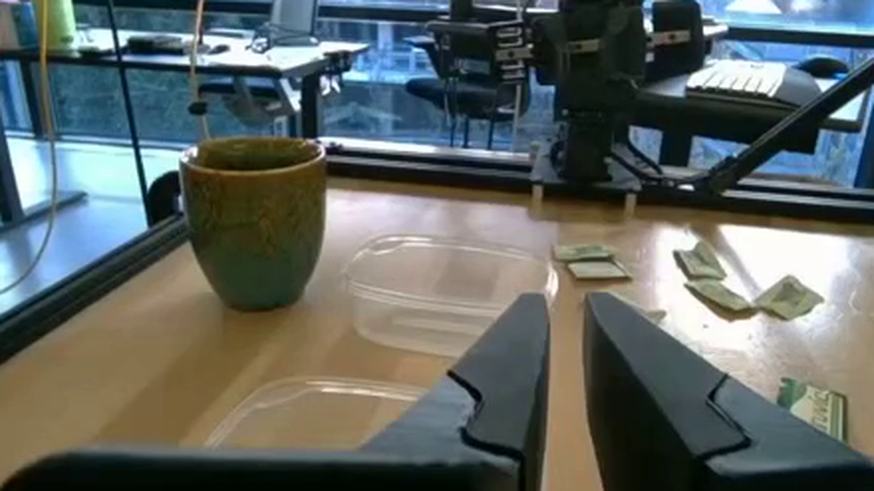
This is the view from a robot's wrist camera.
| real length of the mug | 5 inches |
| Distance (the mug at (253,177), the green packet at (819,404)) | 15 inches |
| the mug_width | 4 inches |
